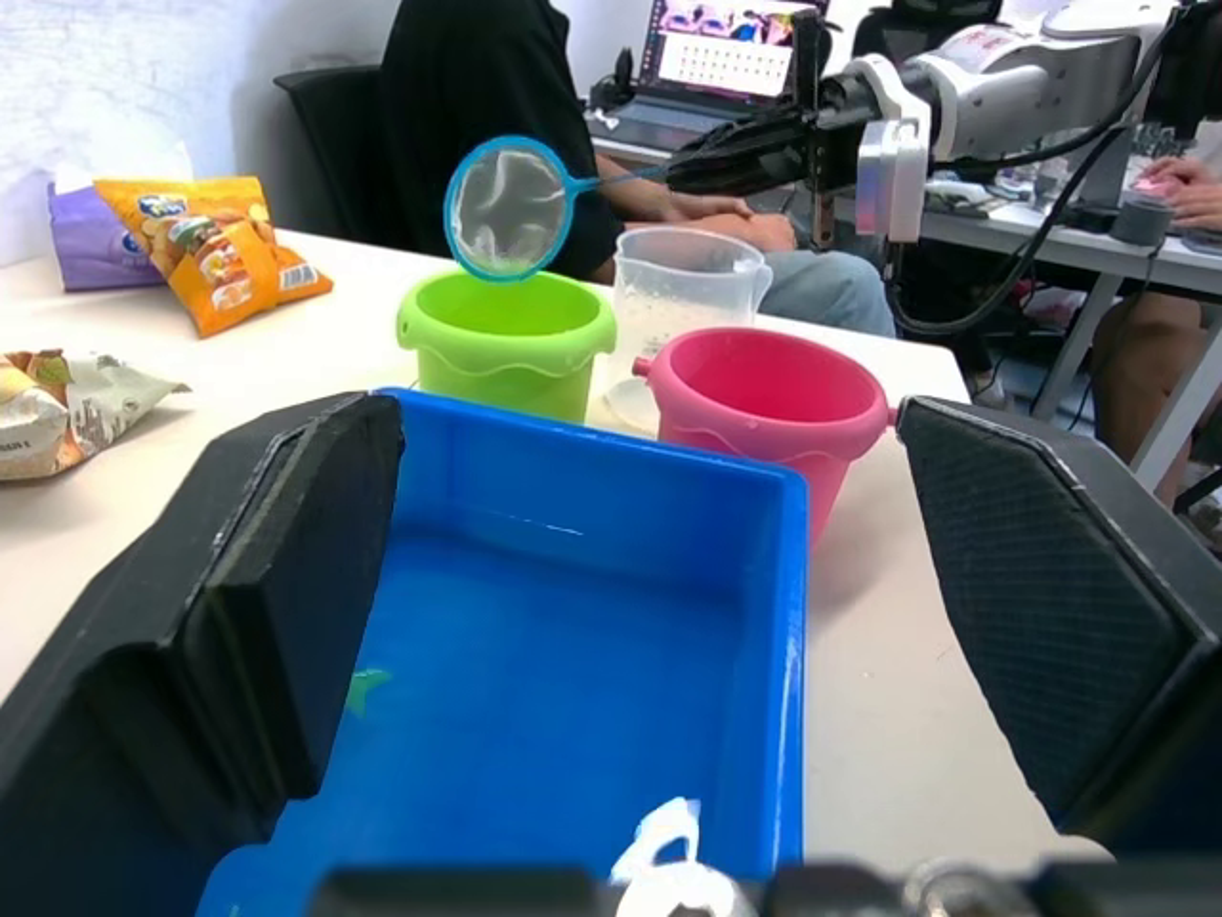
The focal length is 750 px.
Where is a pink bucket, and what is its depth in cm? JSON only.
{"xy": [753, 392], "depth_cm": 41.2}
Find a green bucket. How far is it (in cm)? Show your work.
Pixel: (503, 344)
Edges: (400, 315), (594, 355)
Apparent span = √((594 − 400)² + (355 − 315)²) = 198 px
Real span ≈ 9.9 cm
Depth = focal length × real span ÷ apparent span = 750 × 9.9 ÷ 198 = 37.5 cm
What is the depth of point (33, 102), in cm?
62.3
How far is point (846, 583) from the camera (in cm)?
37.1
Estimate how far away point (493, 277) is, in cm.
41.3
